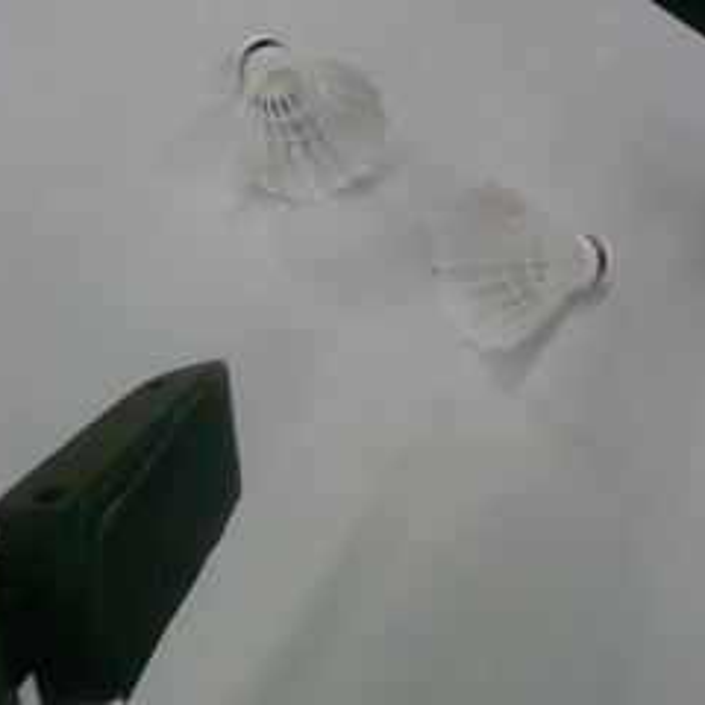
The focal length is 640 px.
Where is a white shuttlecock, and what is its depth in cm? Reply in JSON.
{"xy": [312, 118], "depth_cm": 28.9}
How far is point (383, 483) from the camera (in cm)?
22.9
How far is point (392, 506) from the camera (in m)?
0.23
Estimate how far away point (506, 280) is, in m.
0.29
